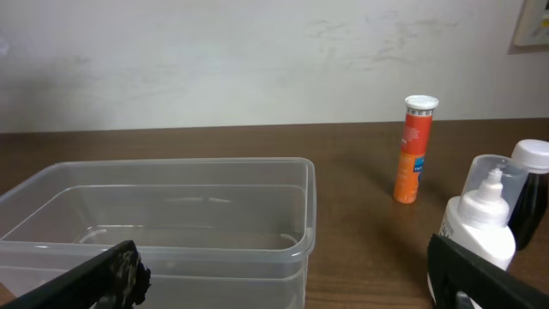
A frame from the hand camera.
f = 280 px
Operator: To drag the orange tube away from the white cap at (530, 153), should I pull it leftward in the picture?
Robot: yes
Operator: If this photo were printed and then turned round through a half circle, which side would the orange tube be on, right or left?
Robot: left
Operator: In a 180-degree rotated copy of this photo, is the gripper to the right of the white cap at (530, 153)?
Robot: yes
Operator: If a horizontal line sweeps down the photo from its top edge, which would it touch first, the white cap at (530, 153) or the orange tube?
Robot: the orange tube
